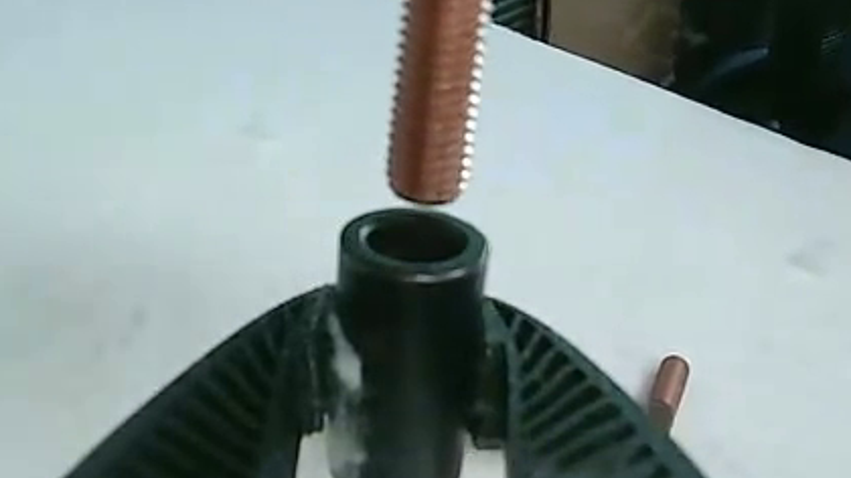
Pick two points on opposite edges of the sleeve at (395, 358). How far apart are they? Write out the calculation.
Real size ≈ 2.0 cm
Endpoints: (330, 354), (482, 364)
Size in pixels = sqrt((482 - 330)^2 + (364 - 354)^2) = 152 px
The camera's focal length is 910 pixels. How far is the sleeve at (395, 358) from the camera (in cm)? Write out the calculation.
Distance from the camera = focal length * real size / size in pixels = 910 * 2.0 / 152 = 12.0 cm
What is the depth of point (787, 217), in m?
0.396
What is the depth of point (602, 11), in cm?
122.2
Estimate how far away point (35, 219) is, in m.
0.353
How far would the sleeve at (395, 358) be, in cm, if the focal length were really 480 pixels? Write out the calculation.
Distance from the camera = focal length * real size / size in pixels = 480 * 2.0 / 152 = 6.3 cm
